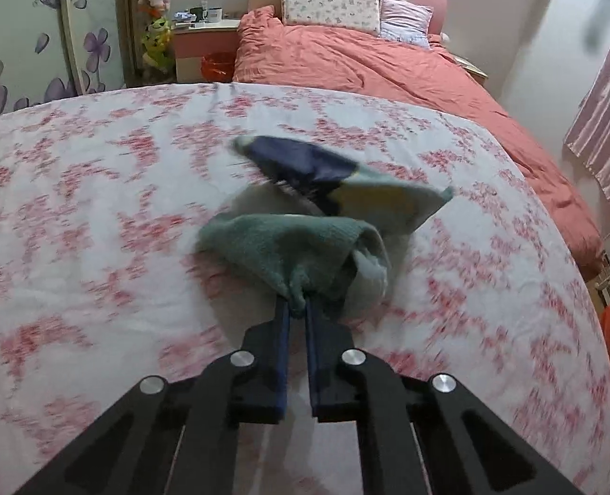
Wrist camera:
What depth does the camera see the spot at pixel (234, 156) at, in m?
The camera is 0.203 m from the spot at pixel (234, 156).
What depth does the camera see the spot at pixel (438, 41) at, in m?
The camera is 1.665 m from the spot at pixel (438, 41).
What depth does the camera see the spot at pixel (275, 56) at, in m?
The camera is 1.007 m from the spot at pixel (275, 56).
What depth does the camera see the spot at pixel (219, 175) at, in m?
The camera is 0.189 m from the spot at pixel (219, 175).
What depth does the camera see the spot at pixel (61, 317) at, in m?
The camera is 0.113 m from the spot at pixel (61, 317).
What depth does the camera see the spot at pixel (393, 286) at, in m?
The camera is 0.162 m from the spot at pixel (393, 286).
